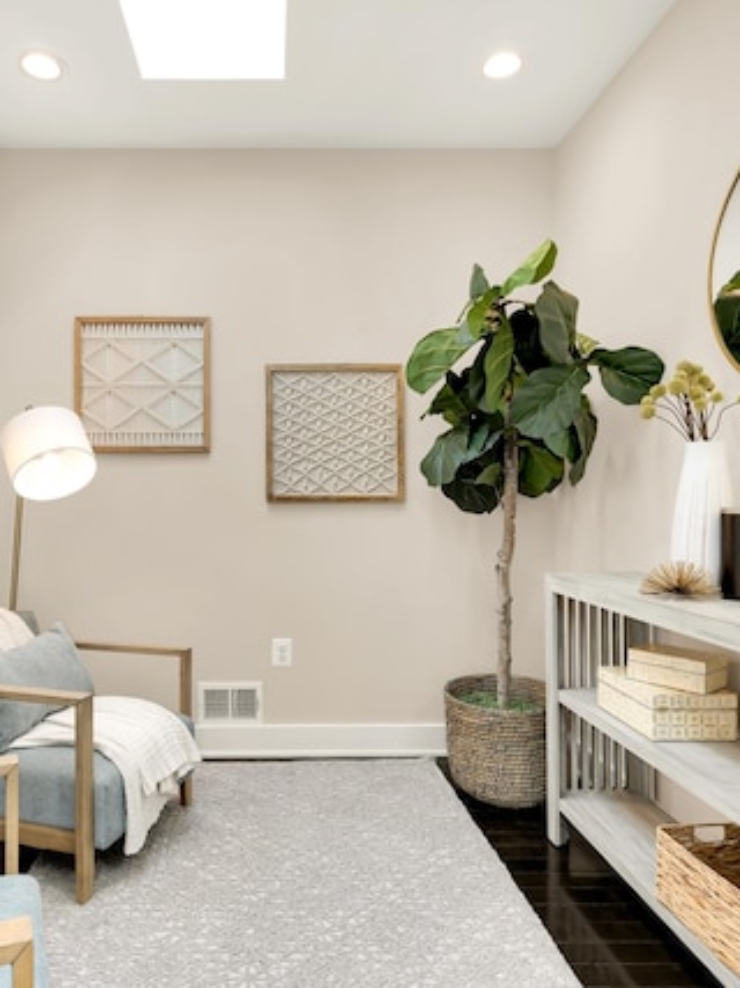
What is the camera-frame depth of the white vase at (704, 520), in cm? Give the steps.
Edges: (714, 439), (693, 565)
Physical size across the line of sight ≈ 34.3 cm
Apparent size = √((714 - 693)² + (565 - 439)²) = 128 px
Focal length ≈ 660 px
Depth = focal length · physical size / apparent size = 660 · 34.3 / 128 = 176.9 cm
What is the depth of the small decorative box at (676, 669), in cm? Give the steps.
Edges: (625, 663), (729, 677)
Physical size across the line of sight ≈ 28.9 cm
Apparent size = √((729 - 625)² + (677 - 663)²) = 105 px
Depth = focal length · physical size / apparent size = 660 · 28.9 / 105 = 181.7 cm
